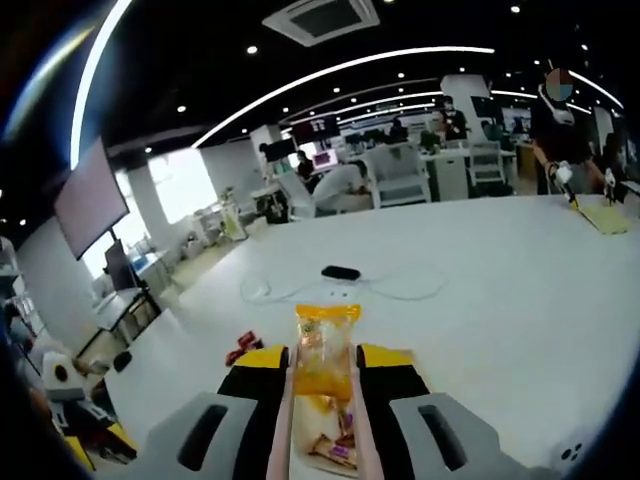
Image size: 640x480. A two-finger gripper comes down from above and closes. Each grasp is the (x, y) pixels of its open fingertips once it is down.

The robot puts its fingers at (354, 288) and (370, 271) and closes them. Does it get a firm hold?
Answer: No

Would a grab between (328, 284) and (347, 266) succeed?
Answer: Yes

